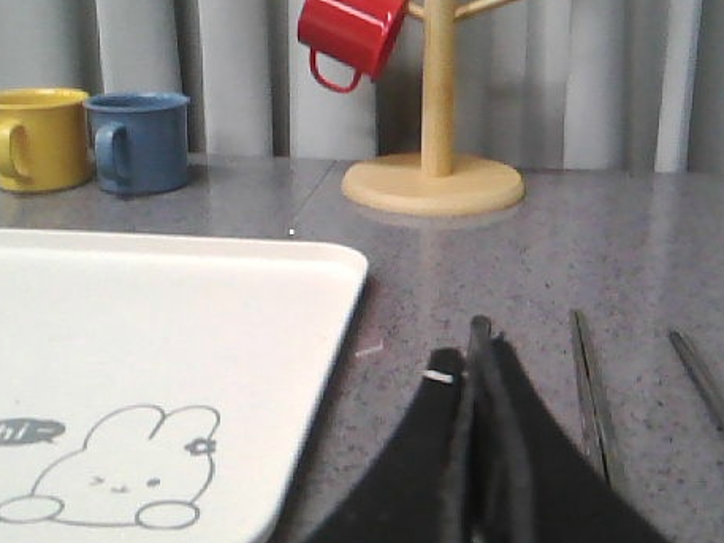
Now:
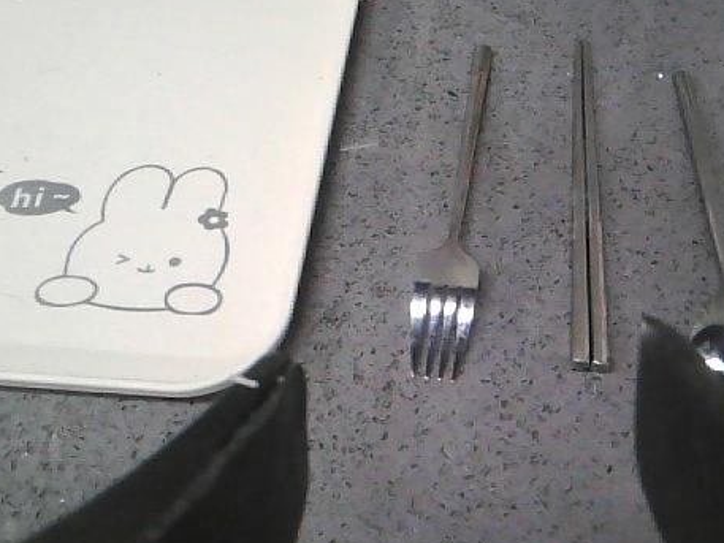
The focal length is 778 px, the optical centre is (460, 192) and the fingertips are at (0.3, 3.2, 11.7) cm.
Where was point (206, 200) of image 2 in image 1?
[196, 431]
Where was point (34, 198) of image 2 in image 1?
[16, 432]
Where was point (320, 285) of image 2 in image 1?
[310, 505]
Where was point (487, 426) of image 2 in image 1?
out of view
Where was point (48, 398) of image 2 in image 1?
out of view
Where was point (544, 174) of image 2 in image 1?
[550, 409]
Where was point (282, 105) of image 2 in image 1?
[284, 359]
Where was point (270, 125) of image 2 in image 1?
[269, 374]
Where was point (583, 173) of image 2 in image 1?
[591, 403]
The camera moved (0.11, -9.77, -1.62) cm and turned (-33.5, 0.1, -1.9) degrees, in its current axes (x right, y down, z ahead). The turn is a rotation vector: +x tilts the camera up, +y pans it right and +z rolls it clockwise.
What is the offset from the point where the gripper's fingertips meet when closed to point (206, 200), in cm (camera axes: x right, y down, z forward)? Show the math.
Match in image 1: (196, 431)
Lens distortion: small
Corrected for the turn = (196, 431) rotated by (33.5, -0.1, 1.9) degrees = (194, -46)
Shift in y = -46 - 200 = -246 px
Pixels from centre = -46 - 192 = -238 px
Depth = (focal length * move down - pixels from centre * move ahead) / shift = (778 * (-9.77) - (-238) * (-1.62)) / (-246) = (-7601.06 - 385.56) / (-246) = -7986.62 / (-246) = 32.5 cm
Right of the camera = (x - centre x) * depth / focal length = (206 - 460) * 32.5 / 778 = -10.6 cm
Down from the camera = (y - centre y) * depth / focal length = (200 - 192) * 32.5 / 778 = 0.3 cm
Offset = (right, down, depth) - fingertips = (-10.6, 0.3, 32.5) - (0.3, 3.2, 11.7) = (-10.9, -2.9, 20.8) cm
Between the fingers? no
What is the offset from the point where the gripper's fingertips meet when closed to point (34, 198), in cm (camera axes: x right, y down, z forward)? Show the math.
Match in image 1: (16, 432)
Lens distortion: small
Corrected for the turn = (16, 432) rotated by (33.5, -0.1, 1.9) degrees = (14, -52)
Shift in y = -52 - 198 = -250 px
Pixels from centre = -52 - 192 = -244 px
Depth = (focal length * move down - pixels from centre * move ahead) / shift = (778 * (-9.77) - (-244) * (-1.62)) / (-250) = (-7601.06 - 395.28) / (-250) = -7996.34 / (-250) = 32.0 cm
Right of the camera = (x - centre x) * depth / focal length = (34 - 460) * 32.0 / 778 = -17.5 cm
Down from the camera = (y - centre y) * depth / focal length = (198 - 192) * 32.0 / 778 = 0.2 cm
Offset = (right, down, depth) - fingertips = (-17.5, 0.2, 32.0) - (0.3, 3.2, 11.7) = (-17.8, -3.0, 20.3) cm
Between the fingers? no
